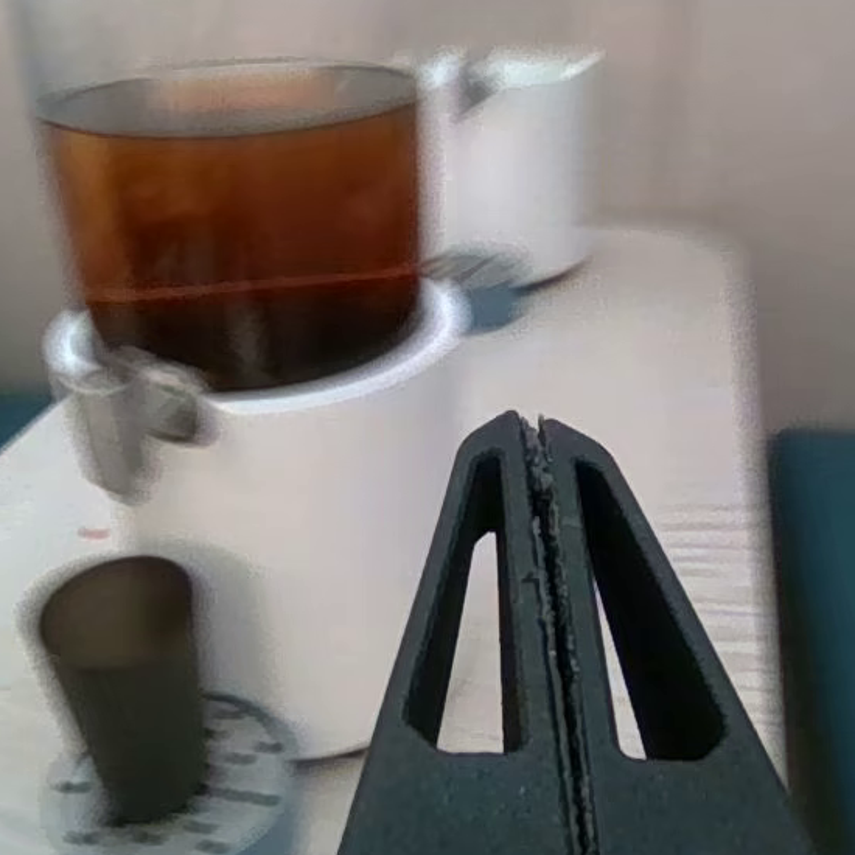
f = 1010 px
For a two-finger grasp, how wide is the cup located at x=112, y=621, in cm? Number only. 6.0
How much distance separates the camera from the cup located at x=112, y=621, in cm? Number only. 47.6
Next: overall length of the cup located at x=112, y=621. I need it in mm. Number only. 127
